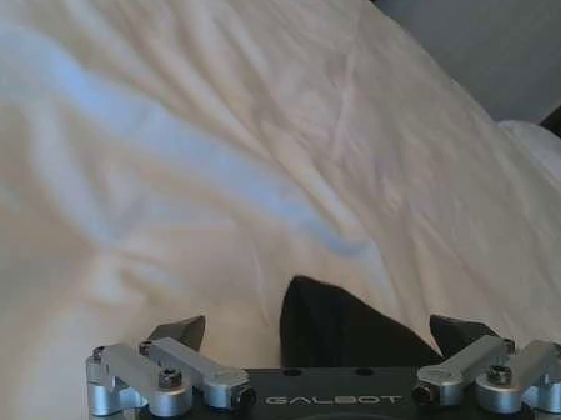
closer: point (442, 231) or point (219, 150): point (219, 150)
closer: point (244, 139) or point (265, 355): point (265, 355)
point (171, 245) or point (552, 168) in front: point (171, 245)
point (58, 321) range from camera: 18.7 cm
